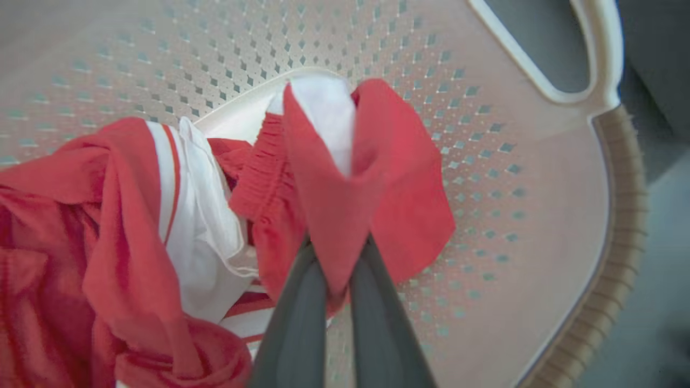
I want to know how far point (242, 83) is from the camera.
It's 19.7 cm away.
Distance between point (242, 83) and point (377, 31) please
Approximately 10.6 cm.
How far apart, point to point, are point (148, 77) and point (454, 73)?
roughly 17.2 cm
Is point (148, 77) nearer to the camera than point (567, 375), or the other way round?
Should be point (567, 375).
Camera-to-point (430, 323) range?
Depth: 13.6 cm.
